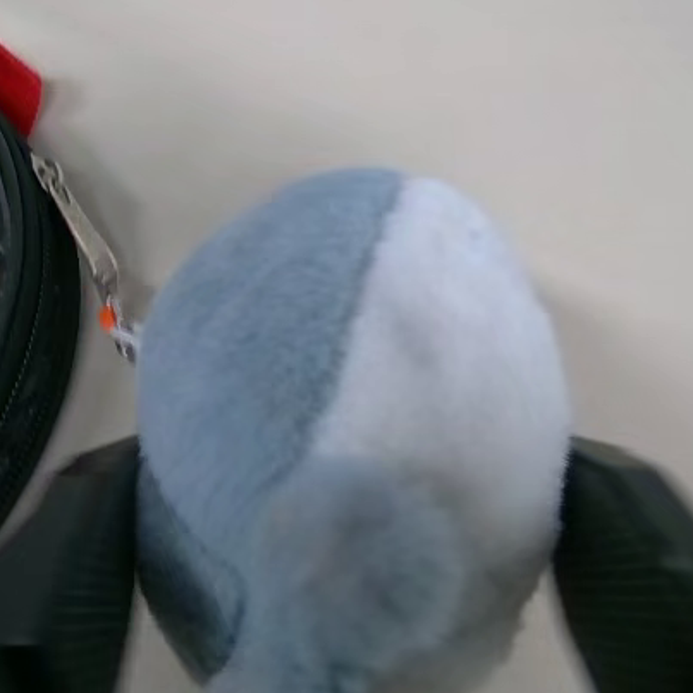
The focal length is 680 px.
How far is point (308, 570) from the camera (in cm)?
6.8
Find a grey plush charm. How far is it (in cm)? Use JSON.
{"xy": [358, 449], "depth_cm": 7.1}
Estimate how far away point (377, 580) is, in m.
0.069
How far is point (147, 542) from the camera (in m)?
0.082
